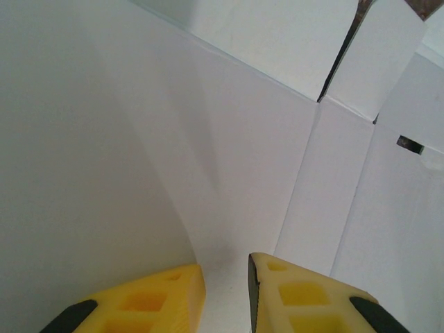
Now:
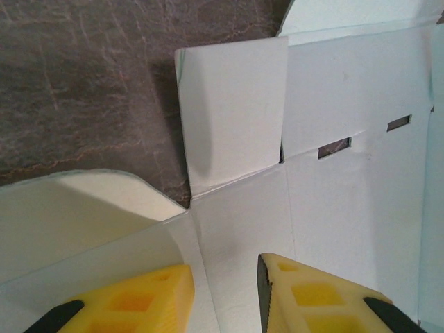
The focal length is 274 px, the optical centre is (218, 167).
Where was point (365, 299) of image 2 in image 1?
on the gripper
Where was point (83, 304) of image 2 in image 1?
on the gripper
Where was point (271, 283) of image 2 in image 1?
on the gripper
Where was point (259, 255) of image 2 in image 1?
on the gripper
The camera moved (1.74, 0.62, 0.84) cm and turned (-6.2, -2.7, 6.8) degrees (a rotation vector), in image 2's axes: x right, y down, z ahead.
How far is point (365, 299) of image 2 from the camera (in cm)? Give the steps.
Match in image 1: it moves with the camera, so can't triangulate
Depth ≈ 6.1 cm
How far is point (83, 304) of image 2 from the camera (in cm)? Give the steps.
Match in image 1: it moves with the camera, so can't triangulate
Depth ≈ 6.3 cm
